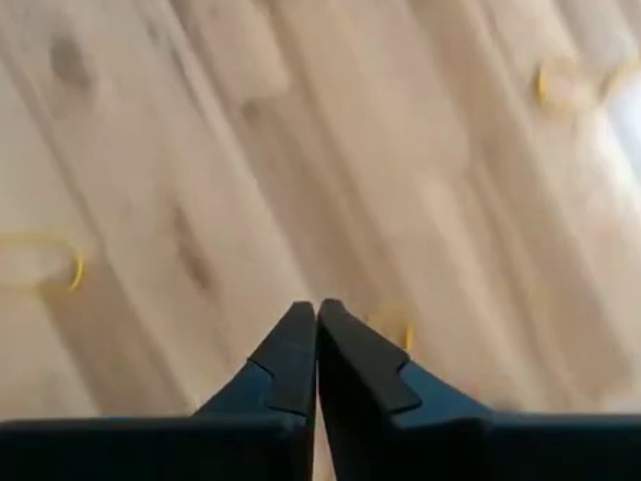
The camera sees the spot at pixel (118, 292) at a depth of 23.8 centimeters.
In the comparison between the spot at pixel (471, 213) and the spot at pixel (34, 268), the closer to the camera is the spot at pixel (34, 268).
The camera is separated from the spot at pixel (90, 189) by 23.7 centimeters.
